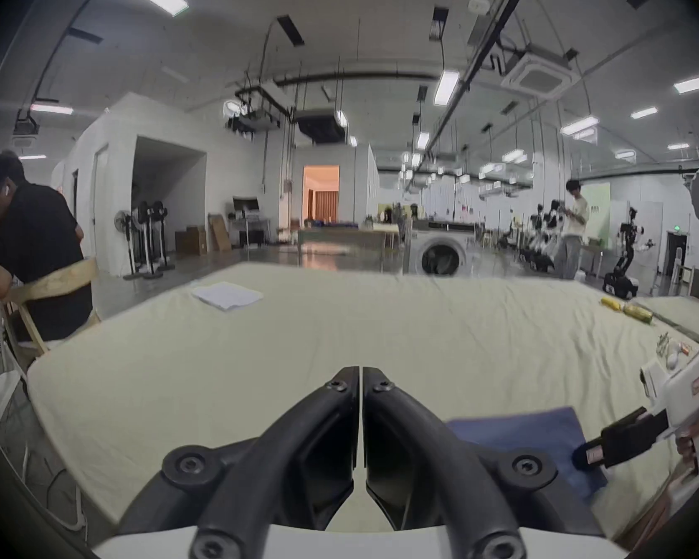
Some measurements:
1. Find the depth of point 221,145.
The depth is 4.59 m.
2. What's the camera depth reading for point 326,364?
That's 0.42 m.
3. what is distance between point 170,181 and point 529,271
Roughly 8.48 m.
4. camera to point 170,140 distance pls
3.18 m from the camera.
